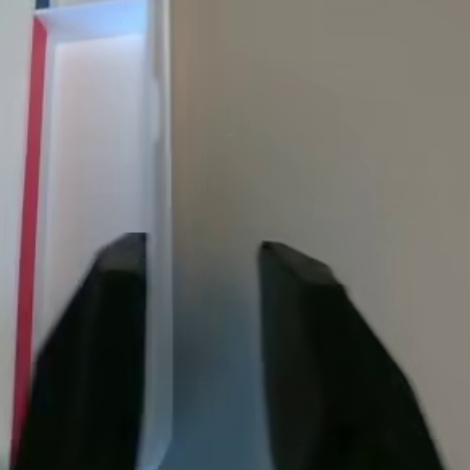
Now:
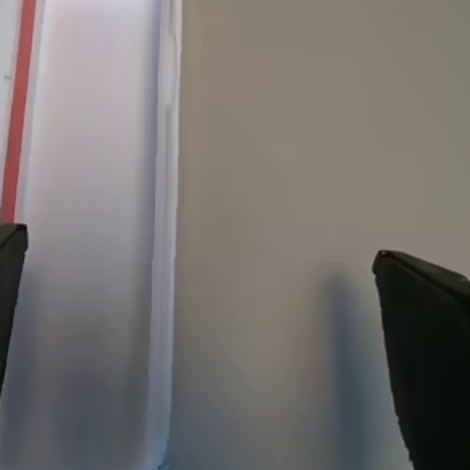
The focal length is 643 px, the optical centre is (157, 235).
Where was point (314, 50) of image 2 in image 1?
out of view
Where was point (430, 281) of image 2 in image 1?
on the gripper
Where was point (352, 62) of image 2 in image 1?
out of view
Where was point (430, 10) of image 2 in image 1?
out of view
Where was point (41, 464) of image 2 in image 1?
out of view
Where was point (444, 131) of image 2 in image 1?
out of view
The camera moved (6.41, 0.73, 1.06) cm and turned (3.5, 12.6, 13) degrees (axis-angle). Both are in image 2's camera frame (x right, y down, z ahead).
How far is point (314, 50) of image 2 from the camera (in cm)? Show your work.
Match in image 1: out of view, so can't triangulate
Depth by eye ≈ 15.9 cm
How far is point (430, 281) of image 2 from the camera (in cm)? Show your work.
Match in image 1: it moves with the camera, so can't triangulate
Depth by eye ≈ 10.6 cm
